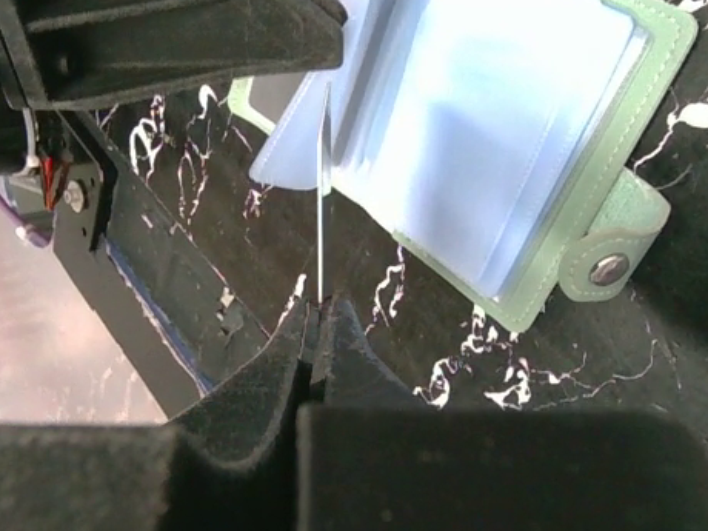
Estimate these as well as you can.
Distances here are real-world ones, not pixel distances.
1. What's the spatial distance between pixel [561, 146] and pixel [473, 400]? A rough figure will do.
about 10 centimeters
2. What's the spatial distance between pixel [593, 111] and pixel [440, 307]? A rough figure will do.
about 9 centimeters
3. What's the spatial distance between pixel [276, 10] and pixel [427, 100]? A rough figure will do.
about 6 centimeters
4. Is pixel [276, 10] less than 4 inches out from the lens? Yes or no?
no
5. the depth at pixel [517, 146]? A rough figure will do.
about 19 centimeters
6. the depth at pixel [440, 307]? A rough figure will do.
about 24 centimeters
